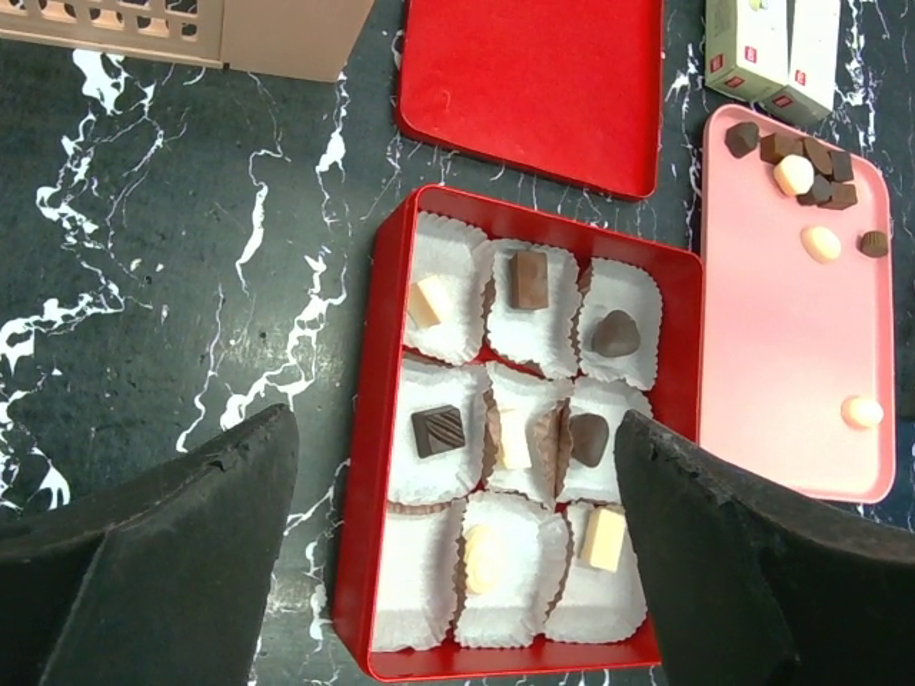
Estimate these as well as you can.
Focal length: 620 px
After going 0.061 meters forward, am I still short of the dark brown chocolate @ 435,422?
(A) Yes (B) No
(A)
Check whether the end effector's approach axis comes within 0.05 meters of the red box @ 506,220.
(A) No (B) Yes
(A)
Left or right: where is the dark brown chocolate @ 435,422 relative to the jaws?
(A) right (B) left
(B)
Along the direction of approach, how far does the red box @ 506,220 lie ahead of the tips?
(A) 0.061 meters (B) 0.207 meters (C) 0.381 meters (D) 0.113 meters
(B)
